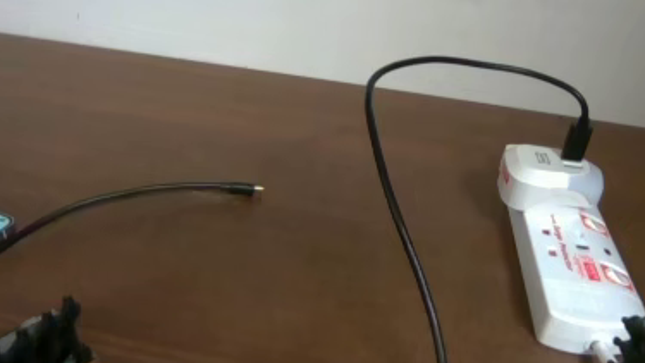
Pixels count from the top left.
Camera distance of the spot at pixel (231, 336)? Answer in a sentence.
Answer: The spot at pixel (231, 336) lies at roughly 32cm from the camera.
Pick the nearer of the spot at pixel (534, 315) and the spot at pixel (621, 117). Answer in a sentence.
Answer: Of the spot at pixel (534, 315) and the spot at pixel (621, 117), the lower depth value goes to the spot at pixel (534, 315).
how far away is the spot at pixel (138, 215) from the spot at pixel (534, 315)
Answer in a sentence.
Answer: From the spot at pixel (534, 315) to the spot at pixel (138, 215) it is 27cm.
